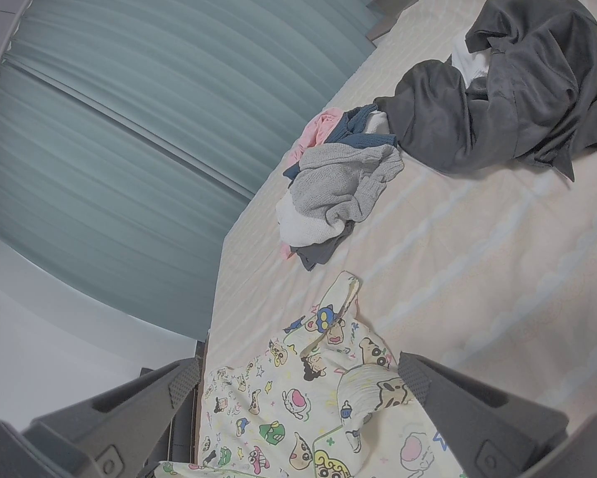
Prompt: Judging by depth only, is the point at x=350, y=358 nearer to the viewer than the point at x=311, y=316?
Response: Yes

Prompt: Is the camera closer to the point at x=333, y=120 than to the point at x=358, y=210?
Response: No

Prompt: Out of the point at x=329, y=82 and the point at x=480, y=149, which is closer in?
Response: The point at x=480, y=149

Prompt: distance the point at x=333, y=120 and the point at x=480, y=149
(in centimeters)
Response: Approx. 33.0 cm

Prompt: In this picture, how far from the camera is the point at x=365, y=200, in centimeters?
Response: Approx. 35.9 cm

